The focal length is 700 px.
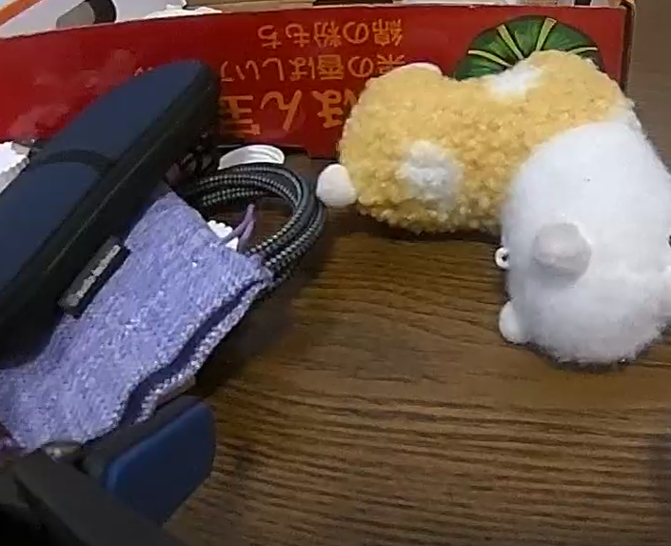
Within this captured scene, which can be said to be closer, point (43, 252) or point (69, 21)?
point (43, 252)

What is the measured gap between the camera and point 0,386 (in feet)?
0.674

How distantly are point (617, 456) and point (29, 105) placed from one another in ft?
0.998

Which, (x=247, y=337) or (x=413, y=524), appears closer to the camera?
(x=413, y=524)

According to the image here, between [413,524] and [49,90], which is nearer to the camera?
[413,524]

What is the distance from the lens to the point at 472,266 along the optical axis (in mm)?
238

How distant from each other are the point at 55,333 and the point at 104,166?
55 mm

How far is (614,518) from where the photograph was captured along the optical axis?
0.155 m

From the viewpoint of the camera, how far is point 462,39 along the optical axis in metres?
0.253

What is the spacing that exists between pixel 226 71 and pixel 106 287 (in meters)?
0.116

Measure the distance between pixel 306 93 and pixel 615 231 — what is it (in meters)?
0.153

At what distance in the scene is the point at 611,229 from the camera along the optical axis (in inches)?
6.90

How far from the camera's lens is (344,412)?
0.196m

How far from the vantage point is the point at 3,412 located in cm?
20.0

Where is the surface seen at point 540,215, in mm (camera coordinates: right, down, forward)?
(54, -15, 183)

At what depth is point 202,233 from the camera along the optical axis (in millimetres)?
212

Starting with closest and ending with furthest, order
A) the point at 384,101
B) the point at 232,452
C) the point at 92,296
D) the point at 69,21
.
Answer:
the point at 232,452, the point at 92,296, the point at 384,101, the point at 69,21

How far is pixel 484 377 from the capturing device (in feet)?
0.651

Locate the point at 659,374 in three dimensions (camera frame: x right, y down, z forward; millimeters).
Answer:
(92, 30, 188)

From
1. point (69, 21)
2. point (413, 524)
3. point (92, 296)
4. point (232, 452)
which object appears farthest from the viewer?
point (69, 21)

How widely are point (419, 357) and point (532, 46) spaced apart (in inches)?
4.97

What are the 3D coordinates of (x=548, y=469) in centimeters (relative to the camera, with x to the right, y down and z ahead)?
(5.3, 5.1, 17.0)
